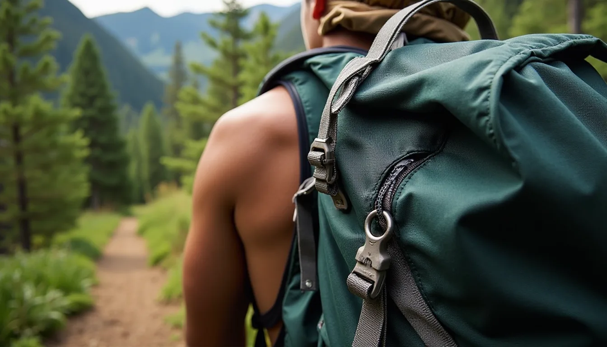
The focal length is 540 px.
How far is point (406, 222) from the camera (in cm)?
47.3
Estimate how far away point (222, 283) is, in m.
0.69
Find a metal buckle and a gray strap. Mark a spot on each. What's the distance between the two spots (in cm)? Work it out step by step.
Metal buckle: pixel (374, 255), depth ≈ 48.1 cm
Gray strap: pixel (305, 236), depth ≈ 60.8 cm
Difference in the image plane ≈ 6.1 cm
Depth difference = 60.8 - 48.1 = 12.7 cm
Distance = √(difference in the image plane² + depth difference²) = √(6.1² + 12.7²) = 14.1 cm
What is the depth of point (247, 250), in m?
0.67
